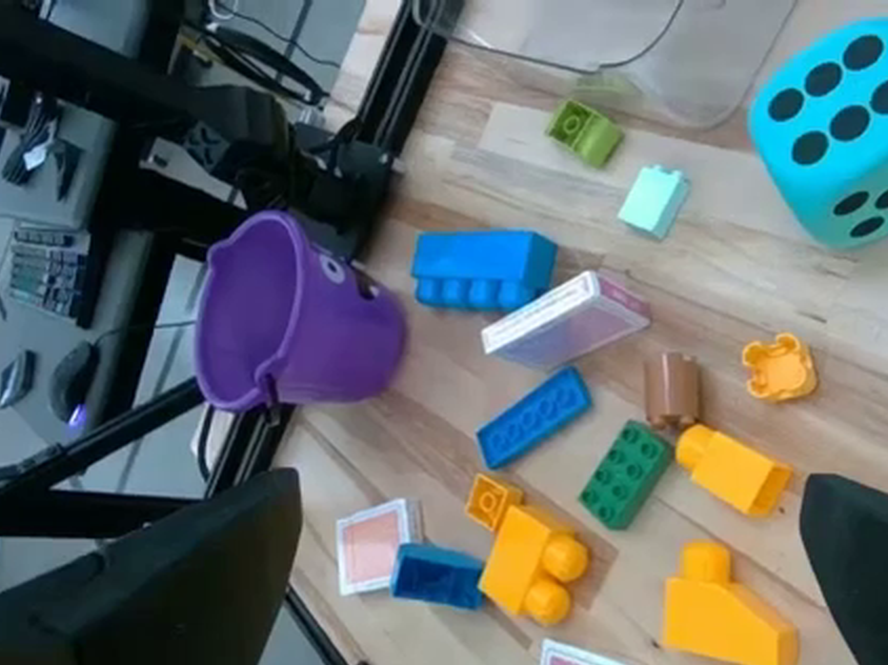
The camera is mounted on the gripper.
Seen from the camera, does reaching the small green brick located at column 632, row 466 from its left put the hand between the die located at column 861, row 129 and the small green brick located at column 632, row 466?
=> no
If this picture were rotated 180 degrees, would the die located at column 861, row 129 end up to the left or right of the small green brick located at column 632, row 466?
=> left
